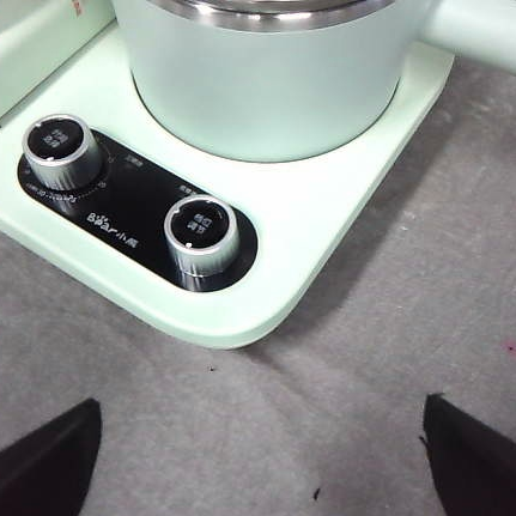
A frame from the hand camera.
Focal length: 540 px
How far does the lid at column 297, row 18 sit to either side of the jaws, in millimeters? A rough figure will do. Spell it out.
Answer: Right: thirteen millimetres.
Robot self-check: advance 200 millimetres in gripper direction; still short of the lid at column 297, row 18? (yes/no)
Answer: No.
